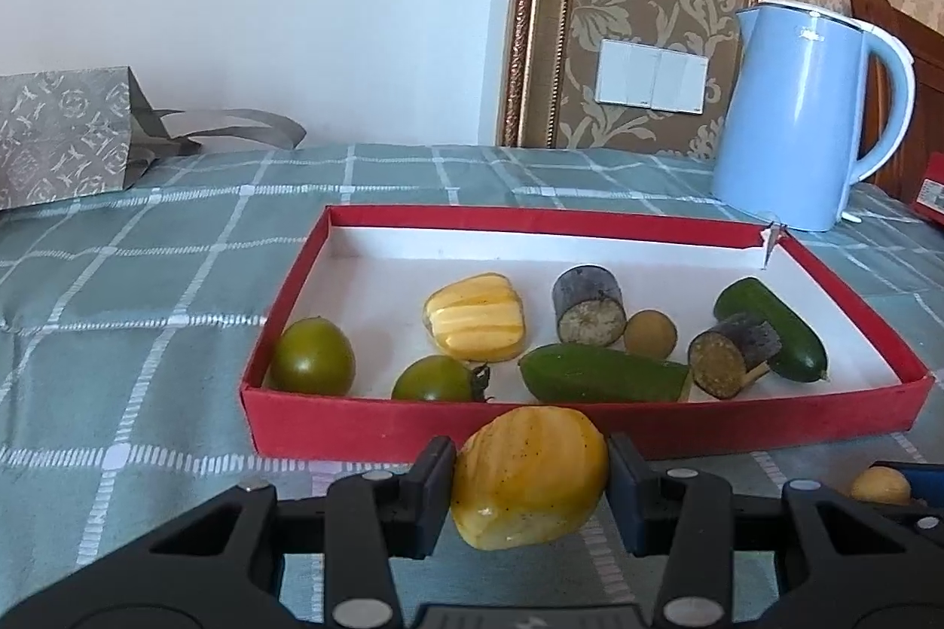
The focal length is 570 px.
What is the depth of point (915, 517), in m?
0.142
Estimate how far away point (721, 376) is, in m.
0.251
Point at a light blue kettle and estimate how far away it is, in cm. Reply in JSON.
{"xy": [789, 163], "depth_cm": 50.8}
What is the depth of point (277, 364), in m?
0.206
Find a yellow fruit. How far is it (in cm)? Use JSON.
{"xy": [529, 476], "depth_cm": 12.8}
